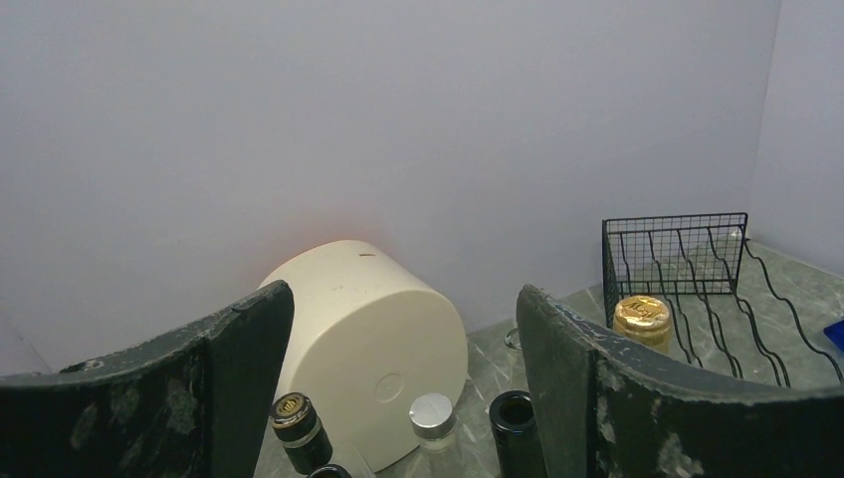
Question: Along the gripper's forward direction, how far do the fingertips have left to the silver cap at pixel x=432, y=410? Measure in centimetres. Use a full sentence.
Answer: The remaining forward travel before the fingers are even with the silver cap at pixel x=432, y=410 is 2.2 cm.

Question: How far must the fingertips go to be at the gold-capped bottle at pixel x=643, y=316? Measure in centimetres. Use a full sentence.
Answer: The distance separating the gold-capped bottle at pixel x=643, y=316 from the fingertips is 15.2 cm.

Question: do i go right to grab the silver cap at pixel x=432, y=410? Yes or no?
Answer: Yes.

